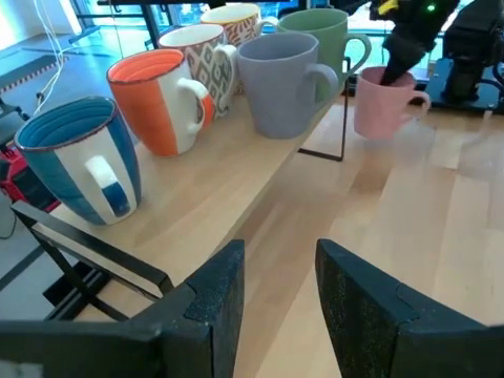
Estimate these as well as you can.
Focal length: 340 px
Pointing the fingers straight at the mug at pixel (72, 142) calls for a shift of 0.148 metres left and 0.002 metres up.
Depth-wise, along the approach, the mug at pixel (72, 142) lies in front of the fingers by 0.166 metres.
